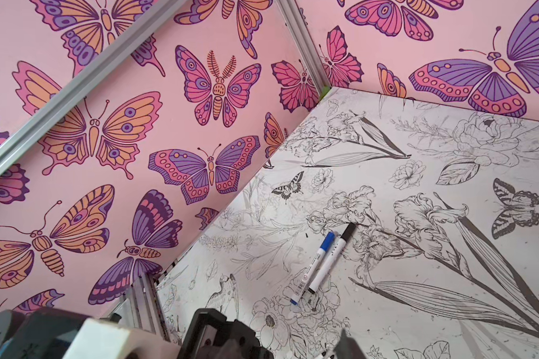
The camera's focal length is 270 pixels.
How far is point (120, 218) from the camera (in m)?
0.661
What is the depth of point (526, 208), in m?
0.378
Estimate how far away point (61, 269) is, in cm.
63.4
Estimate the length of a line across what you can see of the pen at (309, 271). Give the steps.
Real size ≈ 13.7 cm
Opposite edges: (291, 303), (332, 232)
Apparent size = √((332 − 291)² + (303 − 232)²) = 82 px
